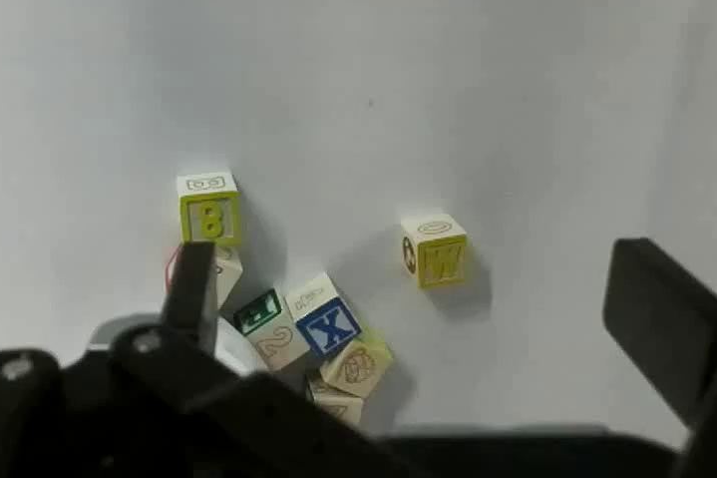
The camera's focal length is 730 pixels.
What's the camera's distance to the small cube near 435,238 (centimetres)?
roughly 40.6cm
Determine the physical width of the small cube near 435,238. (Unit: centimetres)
roughly 3.6cm
